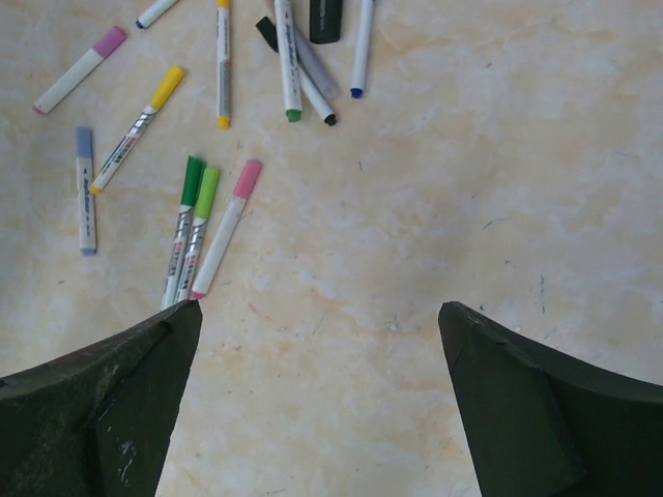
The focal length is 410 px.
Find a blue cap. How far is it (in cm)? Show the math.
Location: (84, 134)
Edge pixels: (83, 126), (83, 157)
Apparent span = 157 - 126 = 31 px
Physical span ≈ 3.0 cm
Distance from the camera = focal length * physical span / apparent span = 410 * 3.0 / 31 = 39.7 cm
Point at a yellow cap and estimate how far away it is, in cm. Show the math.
Location: (176, 72)
Edge pixels: (153, 106), (180, 67)
Apparent span = sqrt((180 - 153)^2 + (106 - 67)^2) = 47 px
Physical span ≈ 4.2 cm
Distance from the camera = focal length * physical span / apparent span = 410 * 4.2 / 47 = 36.6 cm
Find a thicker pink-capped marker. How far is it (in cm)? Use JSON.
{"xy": [111, 40], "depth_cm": 37.2}
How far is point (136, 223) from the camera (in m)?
0.367
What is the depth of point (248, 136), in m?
0.333
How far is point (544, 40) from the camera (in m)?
0.266
